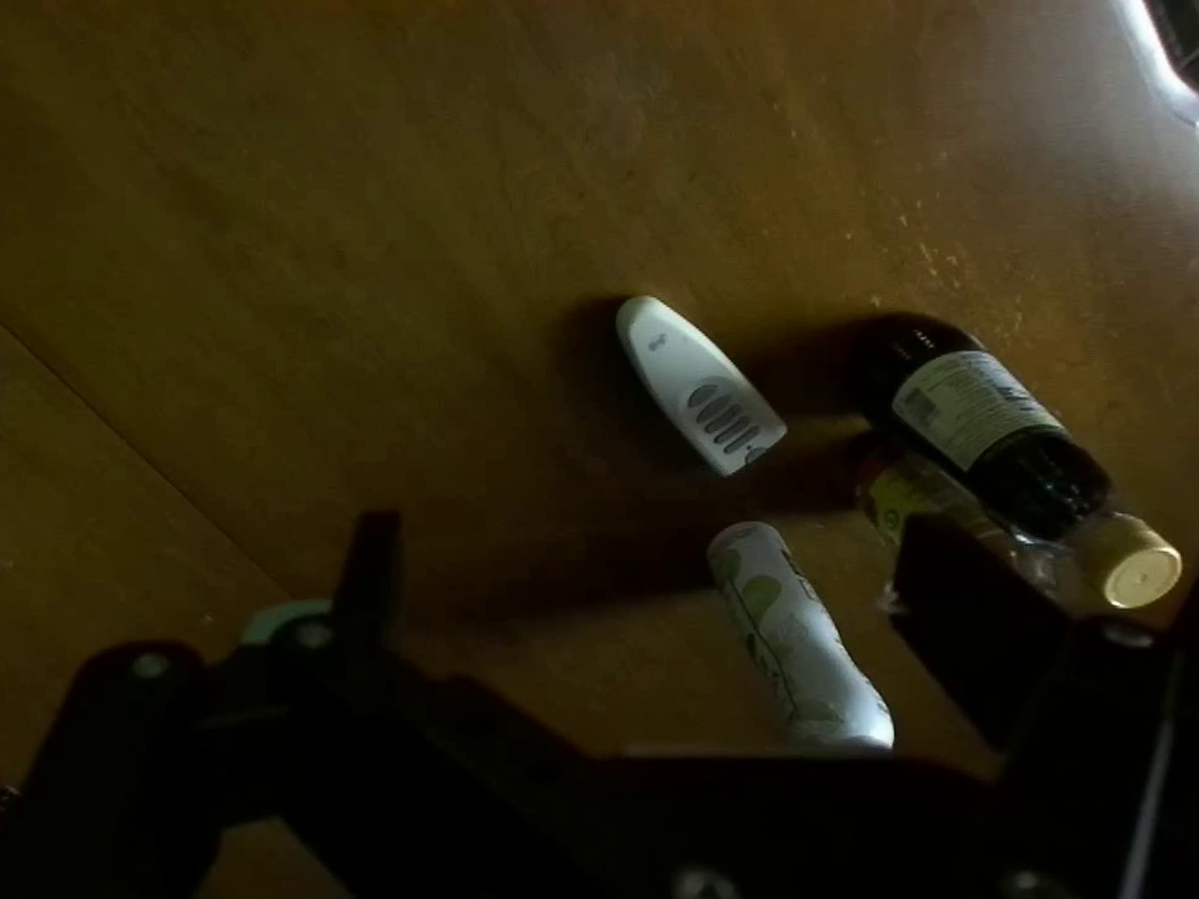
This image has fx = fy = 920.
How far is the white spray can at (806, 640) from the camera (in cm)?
53.8
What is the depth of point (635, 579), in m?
0.632
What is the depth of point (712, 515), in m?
0.610
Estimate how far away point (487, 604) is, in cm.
62.8
